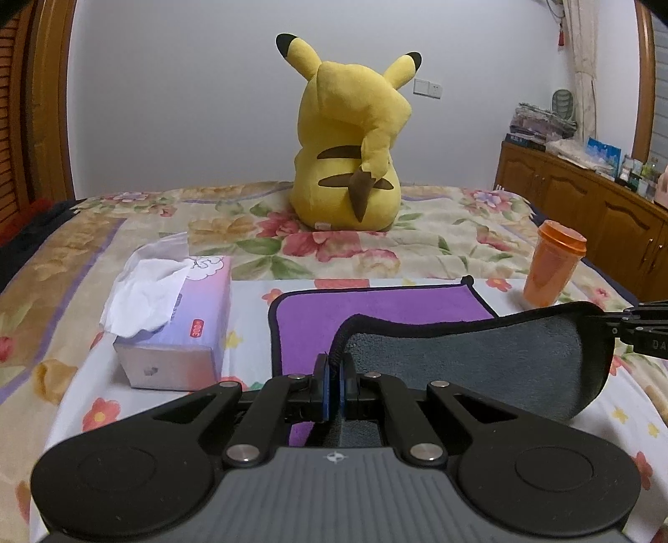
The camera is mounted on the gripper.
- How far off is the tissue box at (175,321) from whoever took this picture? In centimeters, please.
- Somewhere near 23.1 cm.
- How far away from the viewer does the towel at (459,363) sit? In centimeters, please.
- I'd say 19.7 cm.
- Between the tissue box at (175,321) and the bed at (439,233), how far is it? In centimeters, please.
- Close to 58.5 cm.
